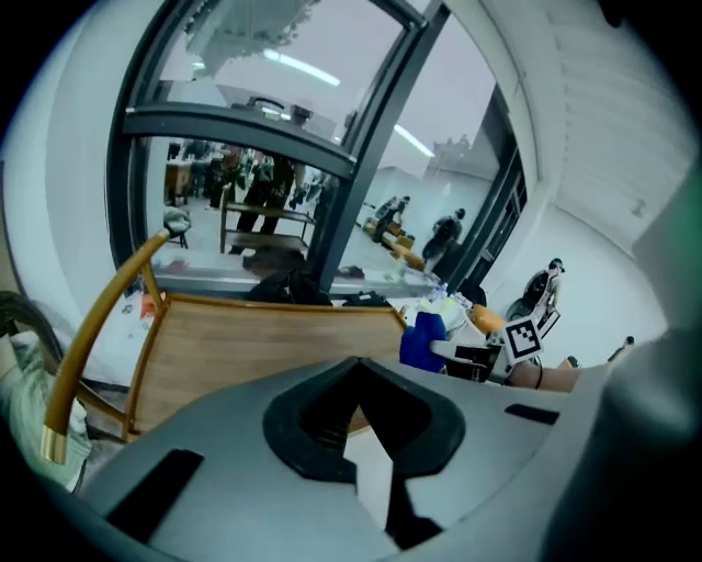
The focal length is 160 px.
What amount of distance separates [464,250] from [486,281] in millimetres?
952

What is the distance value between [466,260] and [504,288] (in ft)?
3.350

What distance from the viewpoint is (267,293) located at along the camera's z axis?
627mm

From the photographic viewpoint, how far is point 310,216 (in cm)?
76.4

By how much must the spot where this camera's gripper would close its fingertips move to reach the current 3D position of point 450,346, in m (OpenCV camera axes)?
(0.155, 0.062, 0.139)

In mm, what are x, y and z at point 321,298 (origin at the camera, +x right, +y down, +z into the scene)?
(-159, 93, 793)

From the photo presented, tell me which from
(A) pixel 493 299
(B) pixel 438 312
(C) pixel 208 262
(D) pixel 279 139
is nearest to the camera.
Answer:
(D) pixel 279 139

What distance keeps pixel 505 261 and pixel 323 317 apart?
2.742 meters

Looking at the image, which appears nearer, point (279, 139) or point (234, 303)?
point (234, 303)

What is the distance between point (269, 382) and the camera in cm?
6.4

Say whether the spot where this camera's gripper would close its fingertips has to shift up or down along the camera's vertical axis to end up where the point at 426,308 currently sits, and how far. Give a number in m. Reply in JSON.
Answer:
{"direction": "down", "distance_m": 0.195}

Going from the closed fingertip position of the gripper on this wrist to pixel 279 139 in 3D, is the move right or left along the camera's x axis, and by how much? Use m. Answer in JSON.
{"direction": "left", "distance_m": 0.257}

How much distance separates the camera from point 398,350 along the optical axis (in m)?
0.425

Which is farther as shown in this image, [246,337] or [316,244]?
[316,244]

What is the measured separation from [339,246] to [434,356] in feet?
1.926

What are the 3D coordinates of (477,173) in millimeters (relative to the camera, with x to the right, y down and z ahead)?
(1097, -938, 1128)

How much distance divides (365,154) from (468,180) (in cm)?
116.1

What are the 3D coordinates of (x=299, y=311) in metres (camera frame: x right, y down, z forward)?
(-0.139, 0.082, 0.406)

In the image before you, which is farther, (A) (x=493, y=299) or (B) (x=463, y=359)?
(A) (x=493, y=299)

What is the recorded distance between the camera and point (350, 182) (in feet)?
1.998

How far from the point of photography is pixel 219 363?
0.226 m

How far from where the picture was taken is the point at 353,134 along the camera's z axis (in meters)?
0.527

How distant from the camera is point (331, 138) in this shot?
1.729 feet

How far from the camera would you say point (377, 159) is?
574mm

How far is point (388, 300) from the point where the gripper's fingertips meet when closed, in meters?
1.187

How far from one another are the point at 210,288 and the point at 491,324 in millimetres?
2048

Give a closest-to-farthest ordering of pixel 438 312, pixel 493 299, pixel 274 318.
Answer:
pixel 274 318, pixel 438 312, pixel 493 299
